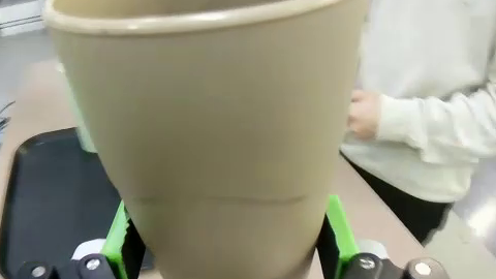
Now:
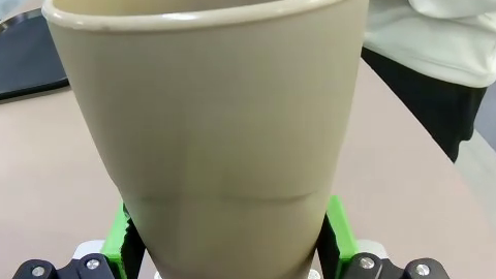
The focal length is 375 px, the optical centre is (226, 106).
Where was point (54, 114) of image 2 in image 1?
out of view
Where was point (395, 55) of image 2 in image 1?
[397, 183]
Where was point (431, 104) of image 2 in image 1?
[420, 215]
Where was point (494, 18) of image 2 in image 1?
[477, 153]
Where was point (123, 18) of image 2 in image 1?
on the gripper
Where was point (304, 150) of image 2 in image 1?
on the gripper
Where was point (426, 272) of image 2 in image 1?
on the gripper
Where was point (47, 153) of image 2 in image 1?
out of view
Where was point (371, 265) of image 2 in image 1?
on the gripper
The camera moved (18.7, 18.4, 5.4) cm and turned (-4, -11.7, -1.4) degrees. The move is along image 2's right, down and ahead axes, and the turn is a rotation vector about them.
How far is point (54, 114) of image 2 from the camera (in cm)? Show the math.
Same point in image 1: out of view, so can't triangulate
Depth by eye ~ 35.4 cm
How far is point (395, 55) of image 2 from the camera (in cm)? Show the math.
Same point in image 1: (397, 183)
Lens distortion: too large to triangulate
Depth by eye ~ 51.1 cm
